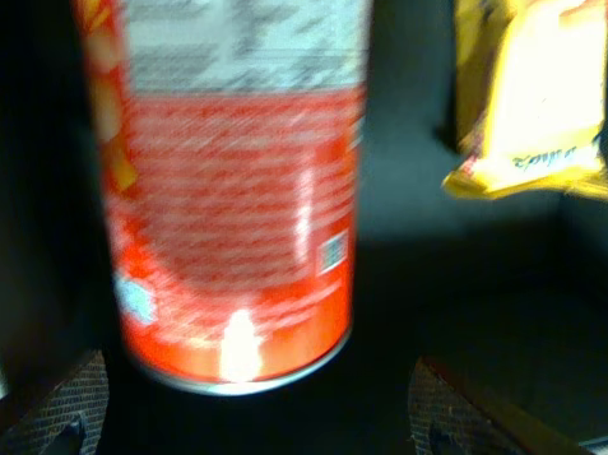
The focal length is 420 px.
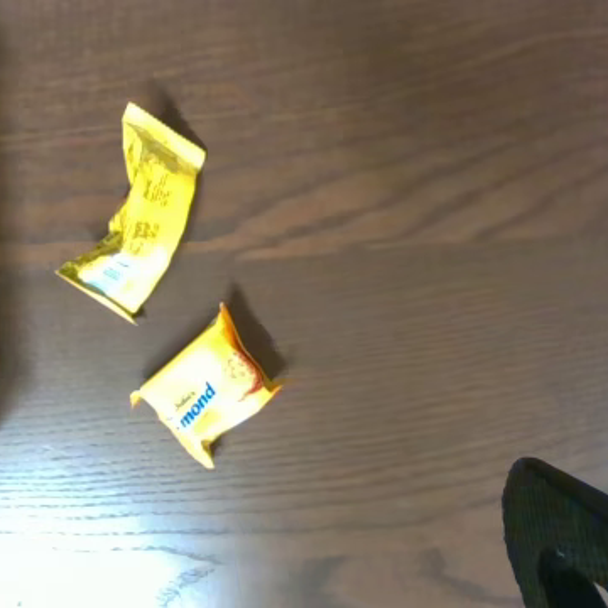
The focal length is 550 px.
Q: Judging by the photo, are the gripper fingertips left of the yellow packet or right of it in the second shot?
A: right
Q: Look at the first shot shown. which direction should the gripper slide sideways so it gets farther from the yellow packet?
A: left
